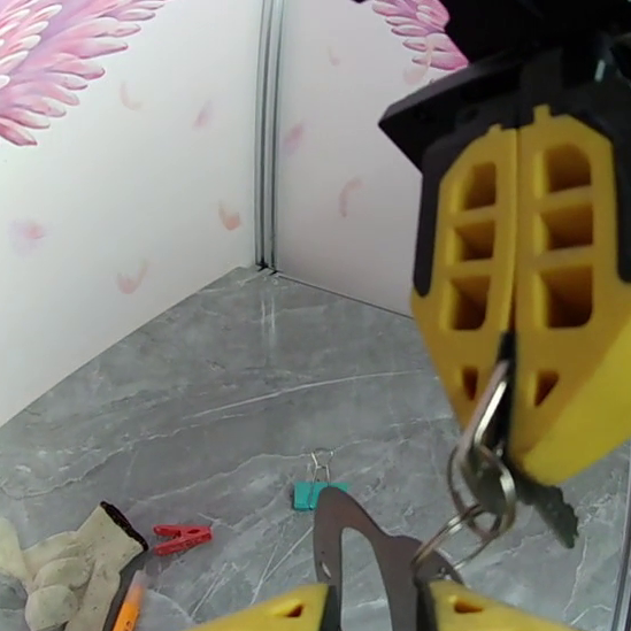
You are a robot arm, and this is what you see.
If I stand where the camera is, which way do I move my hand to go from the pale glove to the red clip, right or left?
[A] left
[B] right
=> B
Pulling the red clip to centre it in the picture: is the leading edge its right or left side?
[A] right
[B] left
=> A
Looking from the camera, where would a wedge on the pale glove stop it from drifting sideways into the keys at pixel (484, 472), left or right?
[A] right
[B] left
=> A
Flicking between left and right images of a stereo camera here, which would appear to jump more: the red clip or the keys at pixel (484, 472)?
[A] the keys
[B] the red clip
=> A
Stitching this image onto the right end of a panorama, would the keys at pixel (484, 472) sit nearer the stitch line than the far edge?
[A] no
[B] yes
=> A
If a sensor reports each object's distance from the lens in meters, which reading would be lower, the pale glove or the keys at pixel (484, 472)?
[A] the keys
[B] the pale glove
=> A
